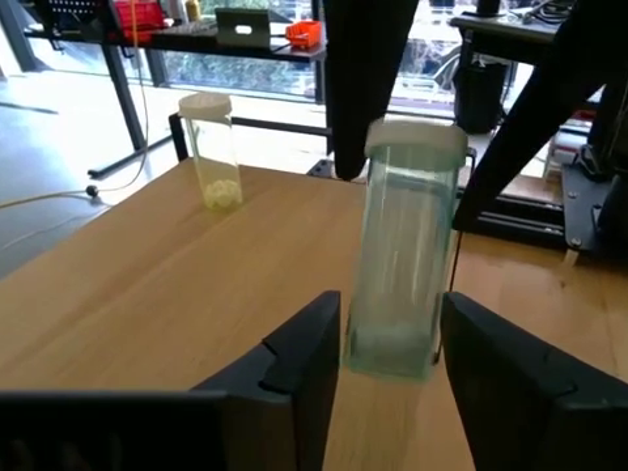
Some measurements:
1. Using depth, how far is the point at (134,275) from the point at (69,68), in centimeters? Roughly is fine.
403 cm.
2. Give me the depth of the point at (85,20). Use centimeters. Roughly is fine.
188 cm.
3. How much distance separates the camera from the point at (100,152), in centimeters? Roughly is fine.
254 cm.
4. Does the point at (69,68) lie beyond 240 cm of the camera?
Yes.
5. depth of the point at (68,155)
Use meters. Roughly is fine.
2.51 m.
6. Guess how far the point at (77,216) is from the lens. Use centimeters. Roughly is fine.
199 cm.
